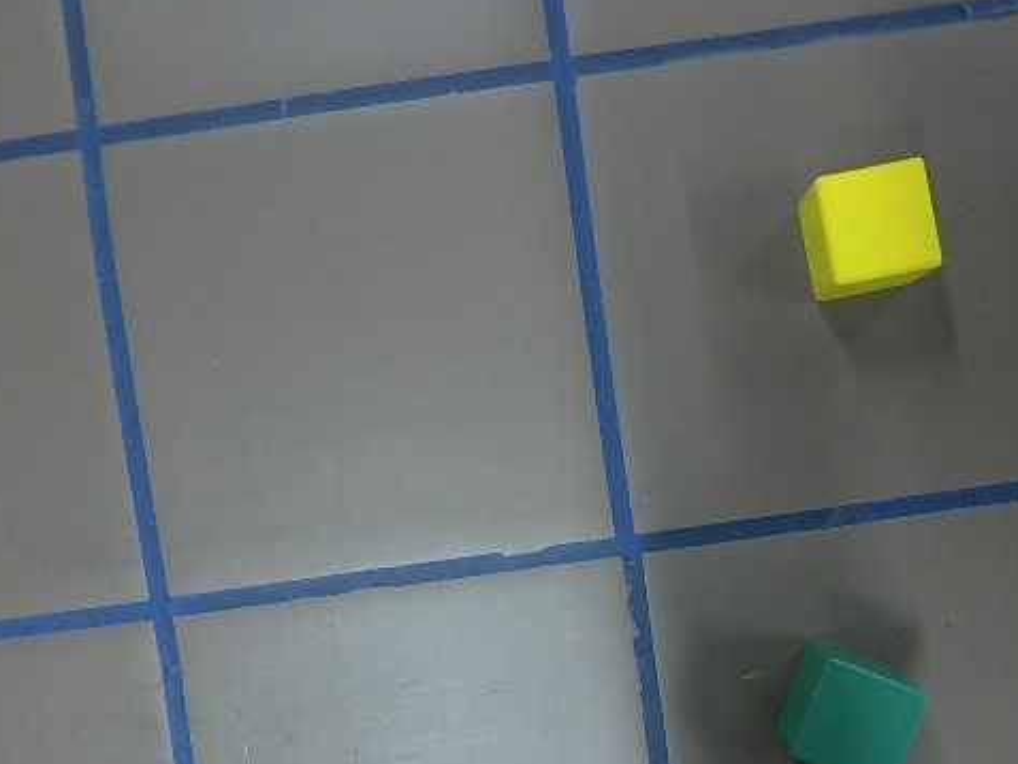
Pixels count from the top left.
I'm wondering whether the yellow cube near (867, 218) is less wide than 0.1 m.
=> yep
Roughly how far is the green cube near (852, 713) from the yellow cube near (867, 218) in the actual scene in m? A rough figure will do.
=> 0.22
